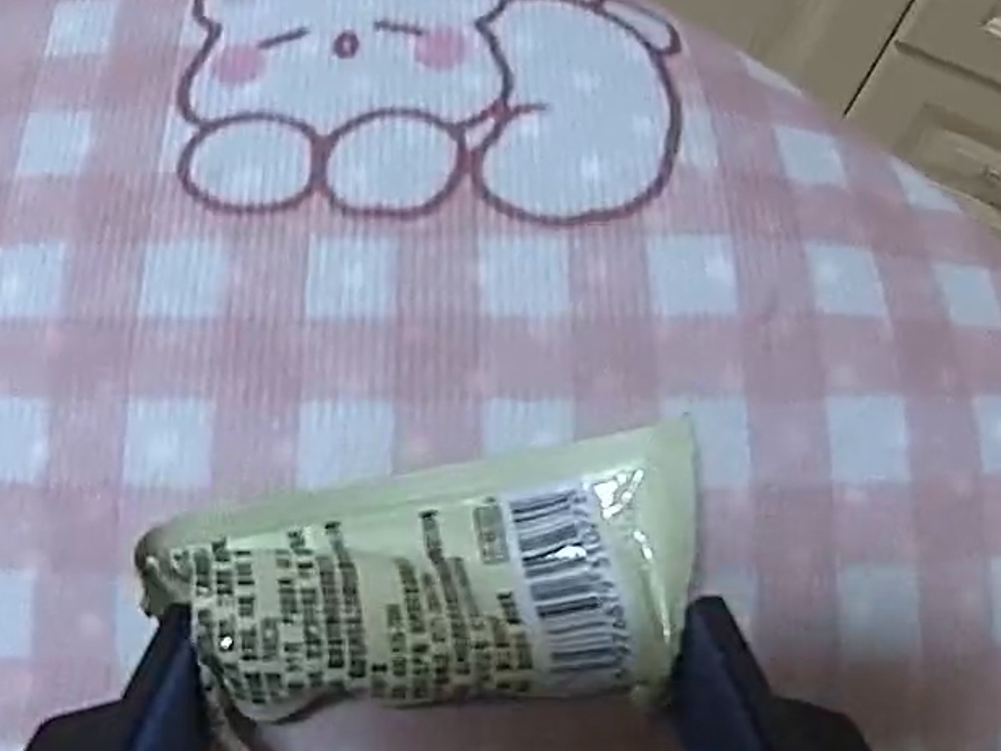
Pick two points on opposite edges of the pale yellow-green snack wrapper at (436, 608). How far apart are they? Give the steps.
Real size: about 2.9 cm
Opposite edges: (410, 473), (454, 701)
Size in the image = sqrt((454 - 410)^2 + (701 - 473)^2) = 232 px
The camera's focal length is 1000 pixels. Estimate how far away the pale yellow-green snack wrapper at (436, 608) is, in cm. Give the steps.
Distance from the camera = focal length * real size / size in the image = 1000 * 2.9 / 232 = 12.5 cm
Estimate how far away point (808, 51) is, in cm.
71.8
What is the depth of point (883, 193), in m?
0.15
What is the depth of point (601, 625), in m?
0.12
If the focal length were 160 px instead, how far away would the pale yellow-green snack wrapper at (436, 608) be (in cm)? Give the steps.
Distance from the camera = focal length * real size / size in the image = 160 * 2.9 / 232 = 2.0 cm
